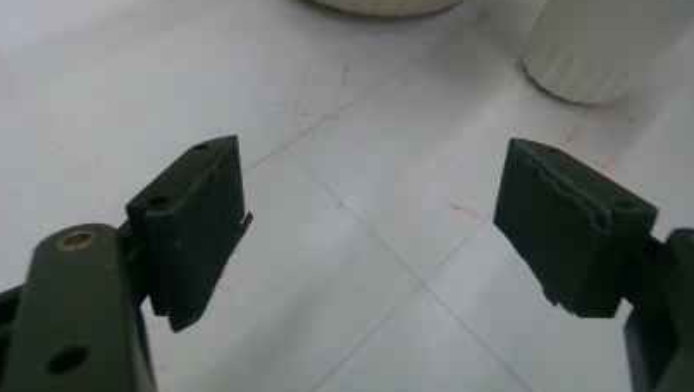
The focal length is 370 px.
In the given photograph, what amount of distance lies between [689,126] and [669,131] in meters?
0.013

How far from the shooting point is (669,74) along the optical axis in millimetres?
225

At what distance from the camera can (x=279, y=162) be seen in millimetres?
182

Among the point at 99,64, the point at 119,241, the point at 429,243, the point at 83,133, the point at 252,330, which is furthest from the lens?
the point at 99,64

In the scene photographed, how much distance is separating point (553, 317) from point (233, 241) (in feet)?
0.419

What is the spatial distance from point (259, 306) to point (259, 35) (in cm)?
16.7

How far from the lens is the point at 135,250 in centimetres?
7.3

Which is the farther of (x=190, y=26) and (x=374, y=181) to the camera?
(x=190, y=26)

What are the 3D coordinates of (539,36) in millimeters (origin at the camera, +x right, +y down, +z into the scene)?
(104, -86, 199)

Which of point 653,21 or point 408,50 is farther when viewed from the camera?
point 408,50

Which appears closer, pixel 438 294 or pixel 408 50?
pixel 438 294

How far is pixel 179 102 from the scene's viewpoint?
0.652ft

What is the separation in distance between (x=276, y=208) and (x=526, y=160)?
0.356 feet

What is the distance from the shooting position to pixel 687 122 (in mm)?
205

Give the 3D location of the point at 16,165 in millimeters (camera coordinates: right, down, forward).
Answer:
(-154, -14, 171)

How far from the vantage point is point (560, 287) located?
84 millimetres

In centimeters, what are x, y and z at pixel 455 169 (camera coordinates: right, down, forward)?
(5.4, -1.3, 18.5)

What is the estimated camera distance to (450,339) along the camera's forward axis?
14.3cm

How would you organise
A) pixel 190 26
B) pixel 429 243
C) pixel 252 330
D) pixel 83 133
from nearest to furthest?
pixel 252 330, pixel 429 243, pixel 83 133, pixel 190 26

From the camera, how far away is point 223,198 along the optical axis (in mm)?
95

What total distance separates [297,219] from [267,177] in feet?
0.087

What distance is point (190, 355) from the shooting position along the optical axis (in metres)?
0.135
